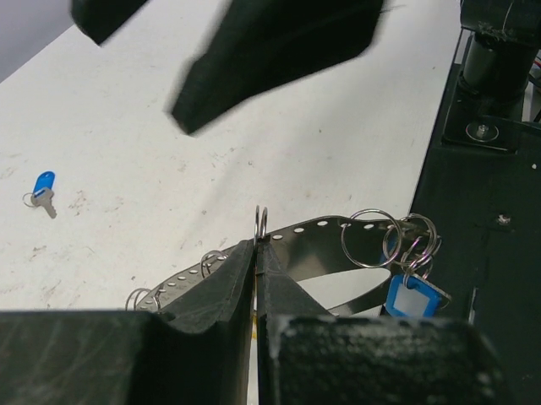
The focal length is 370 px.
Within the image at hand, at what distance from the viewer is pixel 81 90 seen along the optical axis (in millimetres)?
570

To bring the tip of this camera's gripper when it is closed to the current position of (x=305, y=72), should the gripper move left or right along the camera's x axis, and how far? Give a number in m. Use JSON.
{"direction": "right", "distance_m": 0.019}

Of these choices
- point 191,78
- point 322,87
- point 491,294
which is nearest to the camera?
point 191,78

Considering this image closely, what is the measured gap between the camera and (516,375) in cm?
24.7

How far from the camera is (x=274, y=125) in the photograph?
1.454 ft

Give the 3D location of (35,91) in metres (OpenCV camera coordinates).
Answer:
(-0.384, -0.181, 0.592)

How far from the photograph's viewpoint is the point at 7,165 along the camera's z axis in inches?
19.23

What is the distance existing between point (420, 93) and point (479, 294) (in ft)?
0.83

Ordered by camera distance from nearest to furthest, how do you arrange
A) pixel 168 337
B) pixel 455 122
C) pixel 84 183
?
pixel 168 337 < pixel 455 122 < pixel 84 183

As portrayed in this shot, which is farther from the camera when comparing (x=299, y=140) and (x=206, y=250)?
(x=299, y=140)

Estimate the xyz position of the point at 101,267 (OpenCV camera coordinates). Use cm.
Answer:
(-16.9, 6.5, 36.2)

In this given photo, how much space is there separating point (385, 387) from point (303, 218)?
328 mm

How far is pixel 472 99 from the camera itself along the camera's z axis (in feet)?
1.31

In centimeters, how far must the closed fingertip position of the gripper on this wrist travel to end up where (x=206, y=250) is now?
21.3

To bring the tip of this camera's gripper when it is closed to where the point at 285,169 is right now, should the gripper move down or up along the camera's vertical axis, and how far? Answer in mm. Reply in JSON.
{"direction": "up", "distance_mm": 55}

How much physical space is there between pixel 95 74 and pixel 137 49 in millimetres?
83

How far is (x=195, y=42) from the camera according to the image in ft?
1.96

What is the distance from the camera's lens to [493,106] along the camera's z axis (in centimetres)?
39.0

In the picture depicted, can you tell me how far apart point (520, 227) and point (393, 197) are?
10.8cm

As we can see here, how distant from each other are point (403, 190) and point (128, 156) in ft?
1.07

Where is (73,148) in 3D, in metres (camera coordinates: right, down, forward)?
(-0.264, -0.073, 0.485)

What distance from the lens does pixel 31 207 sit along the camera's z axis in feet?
1.42

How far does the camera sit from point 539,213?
314 mm

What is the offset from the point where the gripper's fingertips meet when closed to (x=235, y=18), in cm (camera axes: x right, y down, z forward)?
(-0.5, -7.3, -4.1)

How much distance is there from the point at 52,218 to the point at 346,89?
0.38 metres

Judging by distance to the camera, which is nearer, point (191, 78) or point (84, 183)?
point (191, 78)
